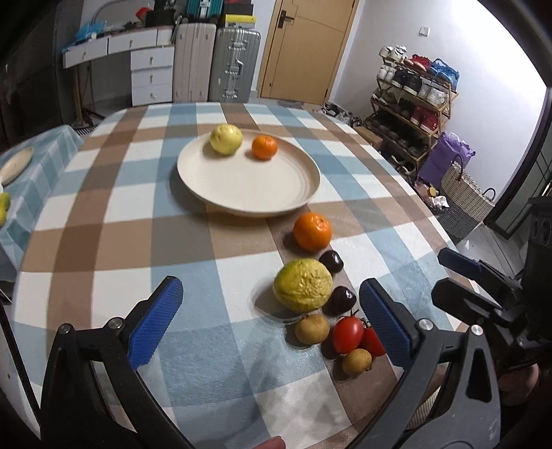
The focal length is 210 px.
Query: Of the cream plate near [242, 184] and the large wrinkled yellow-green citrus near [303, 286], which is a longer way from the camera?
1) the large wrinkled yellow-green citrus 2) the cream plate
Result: 2
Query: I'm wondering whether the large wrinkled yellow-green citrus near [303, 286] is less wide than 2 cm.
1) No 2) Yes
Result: 1
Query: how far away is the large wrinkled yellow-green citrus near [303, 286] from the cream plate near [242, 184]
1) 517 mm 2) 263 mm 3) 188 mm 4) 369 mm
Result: 3
